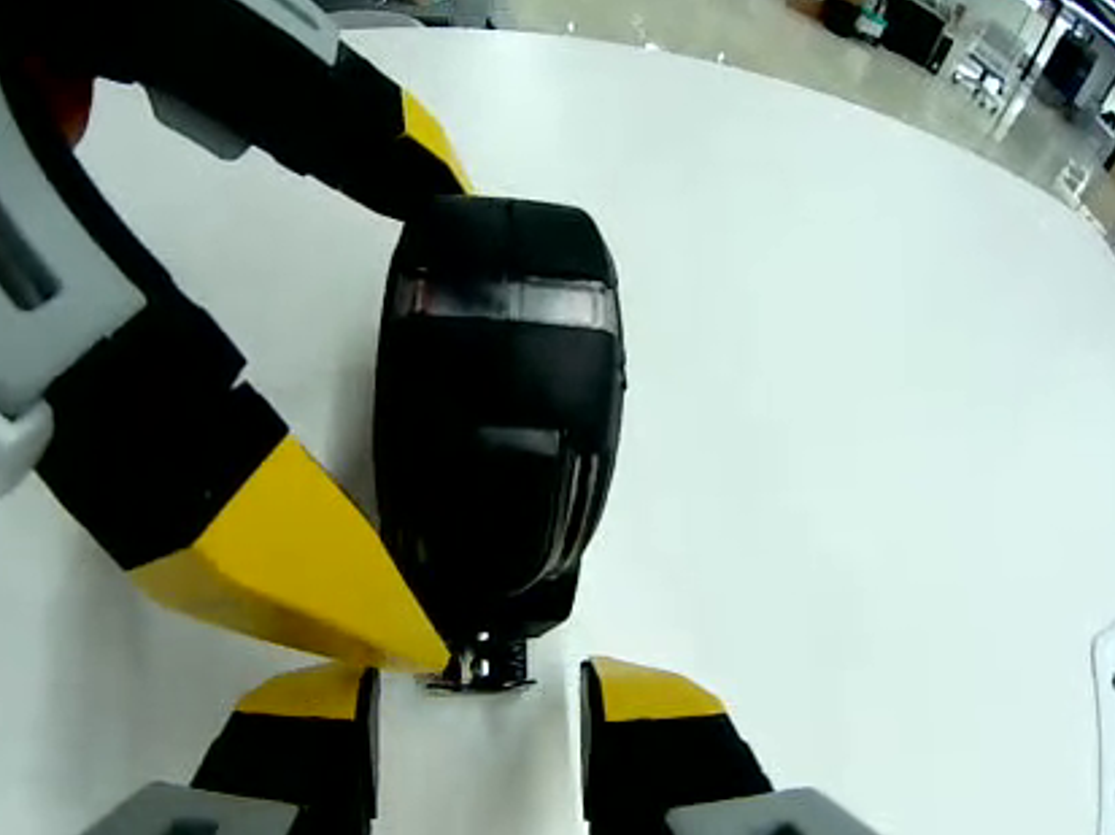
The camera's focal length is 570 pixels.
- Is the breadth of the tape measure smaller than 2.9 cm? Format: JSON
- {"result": false}
